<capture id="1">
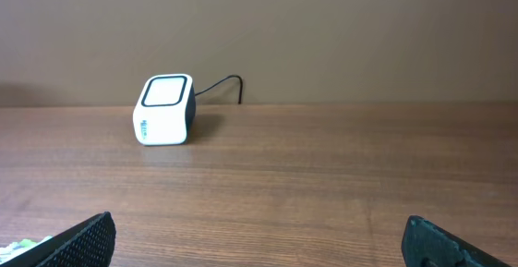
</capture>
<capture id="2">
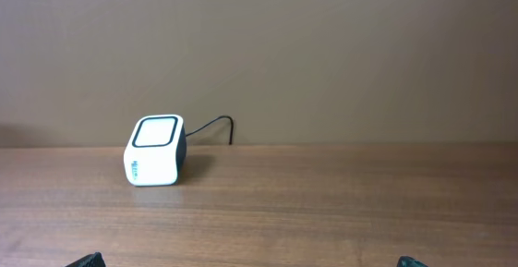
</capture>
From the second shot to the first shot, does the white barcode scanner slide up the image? yes
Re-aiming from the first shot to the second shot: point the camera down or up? up
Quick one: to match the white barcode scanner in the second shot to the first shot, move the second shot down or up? up
